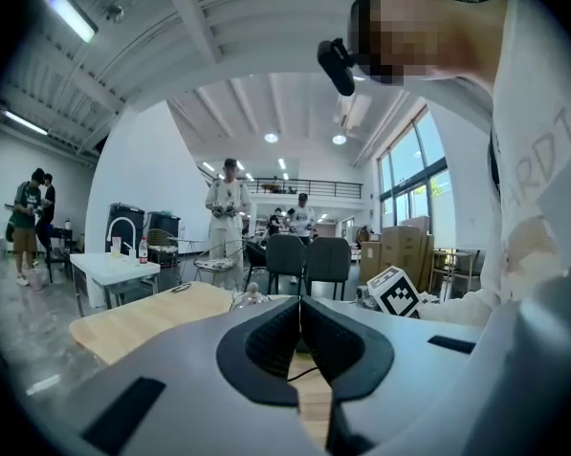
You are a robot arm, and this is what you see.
[request] Looking at this photo, what's the depth of the spot at x=280, y=122 in meters? Number only.
[reply] 5.46
[request] Looking at this photo, what's the depth of the spot at x=309, y=179 in meters? Number only.
[reply] 6.50
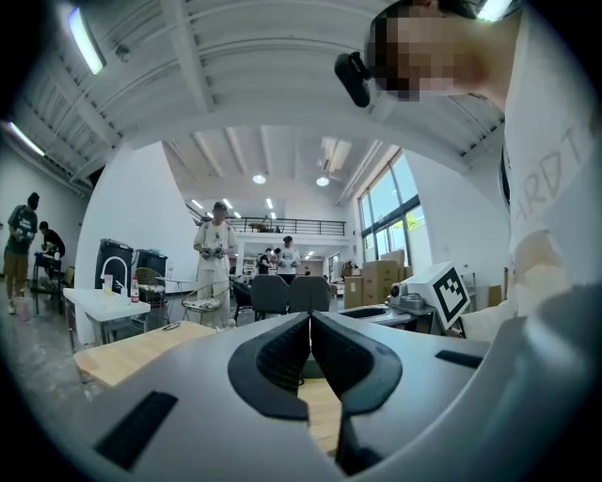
[request] Looking at this photo, what's the depth of the spot at x=334, y=175 in meters? Number only.
[reply] 5.96
[request] Looking at this photo, what's the depth of the spot at x=380, y=178 in meters? Number only.
[reply] 4.84
